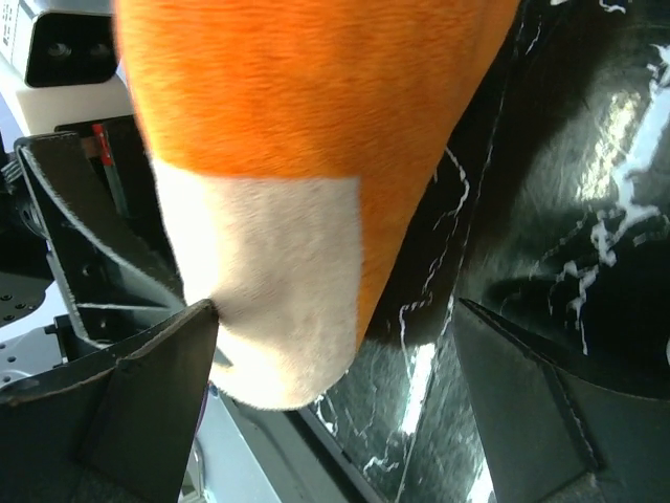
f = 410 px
- What's the along-axis gap between the gripper tips and the orange towel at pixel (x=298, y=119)?
- 5 mm ahead.
- how much left or right till im lined up with the orange towel
- About 8 mm to the left, I think.
